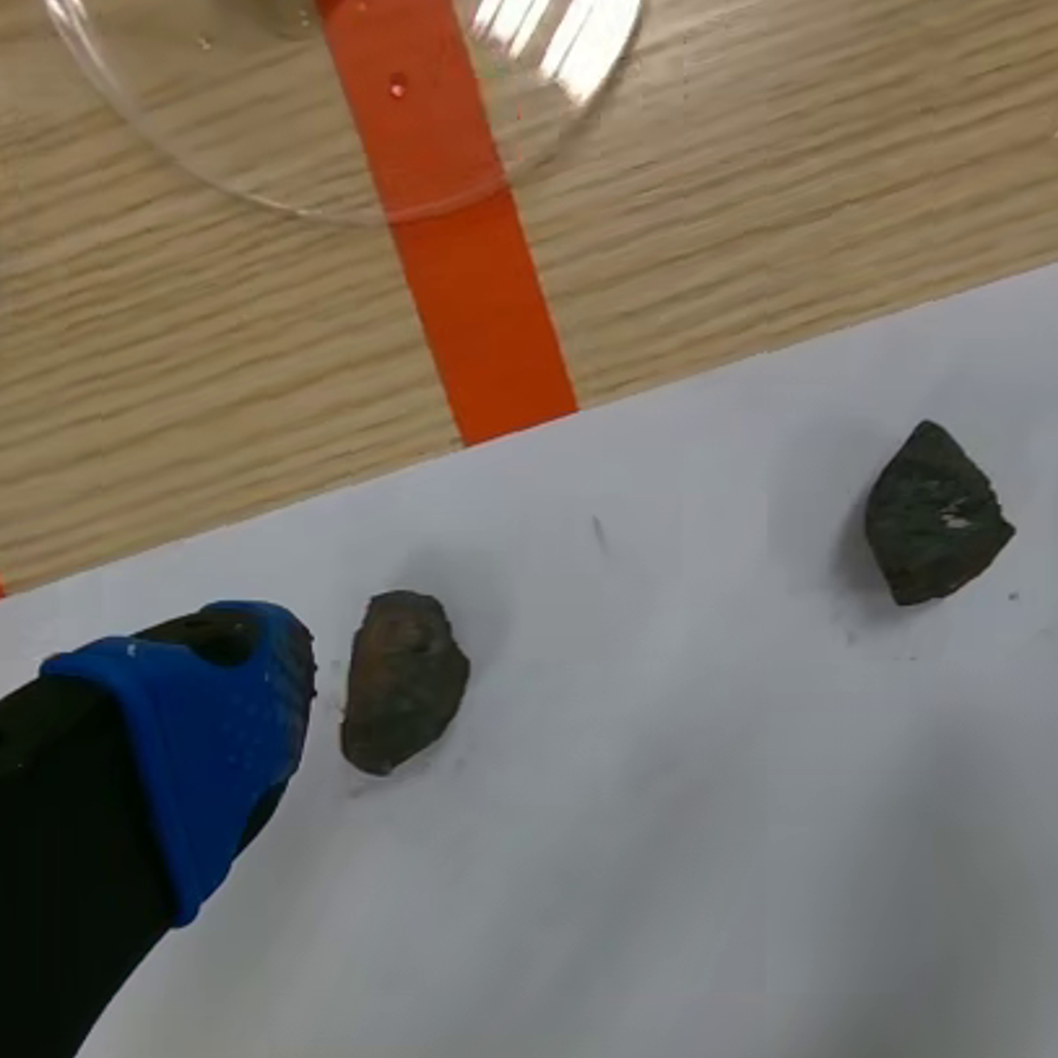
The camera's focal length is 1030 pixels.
How far away from the viewer does the white paper sheet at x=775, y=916 sit? I need it in cm. Number only. Answer: 18.9
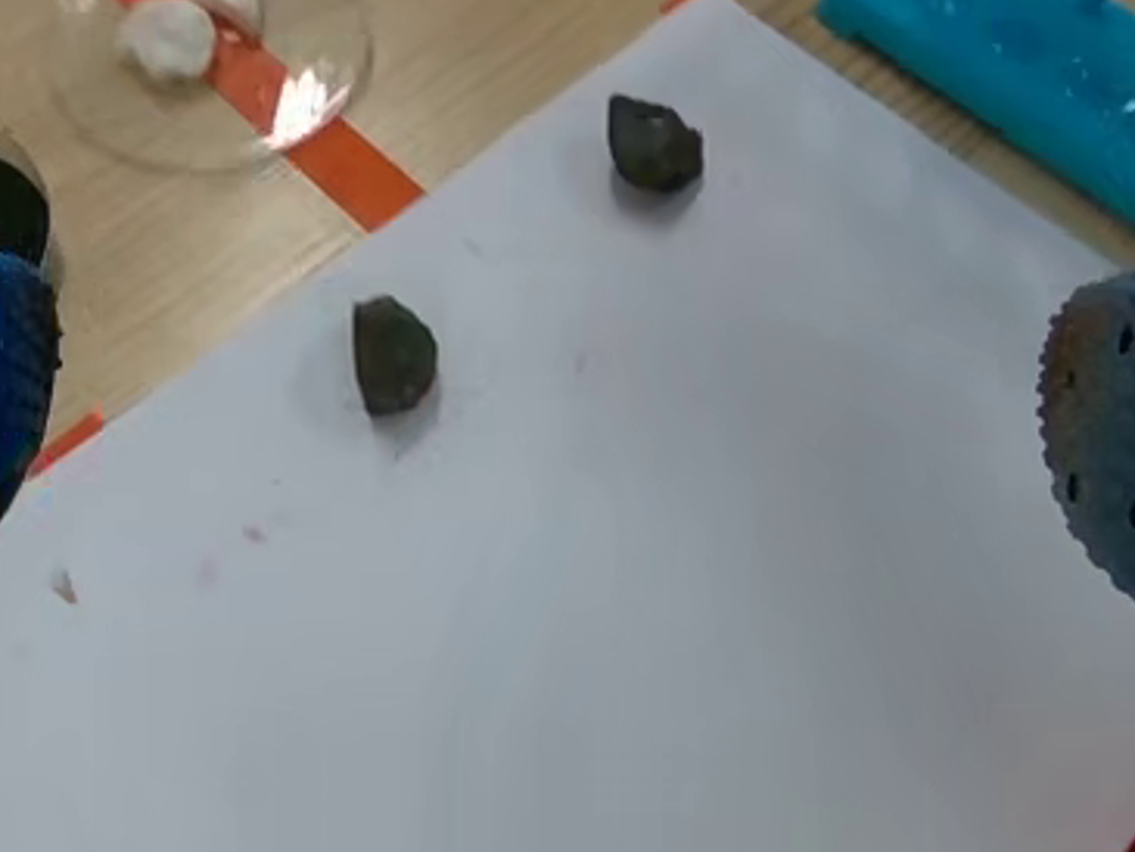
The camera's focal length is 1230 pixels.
How far away from the viewer does the dark mineral at x=390, y=343 sit? I need it in cm. Number only. Answer: 27.6
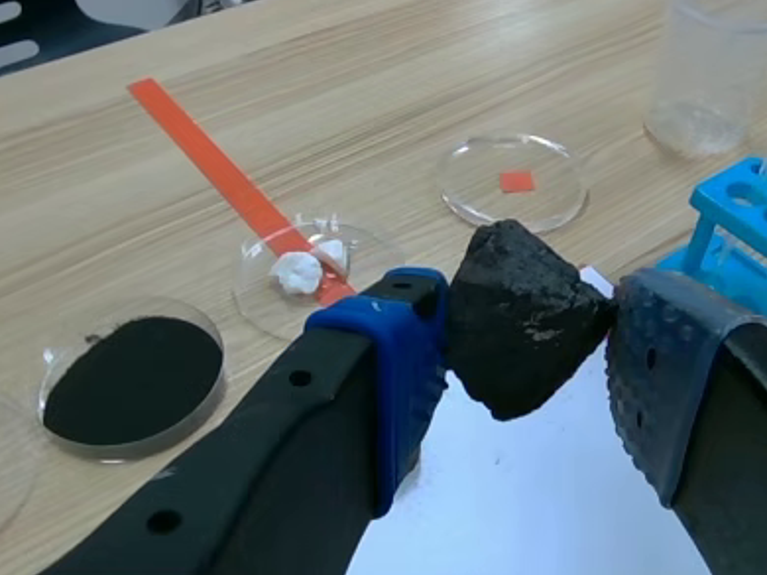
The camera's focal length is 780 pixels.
How far away from the viewer does the dark mineral at x=526, y=321 sit? I need it in cm. Number only. Answer: 13.7
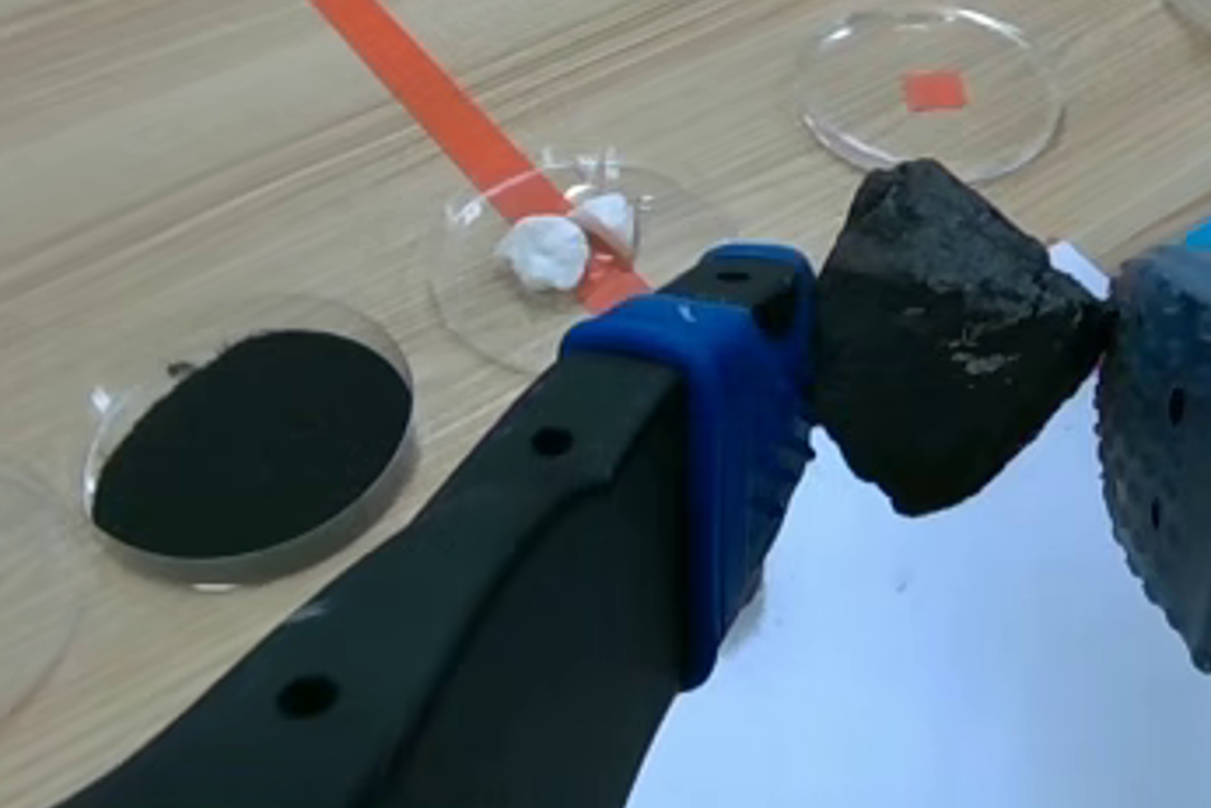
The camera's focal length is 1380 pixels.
How far away from the viewer does the dark mineral at x=953, y=334 sit? I need it in cm. Number only. Answer: 13.7
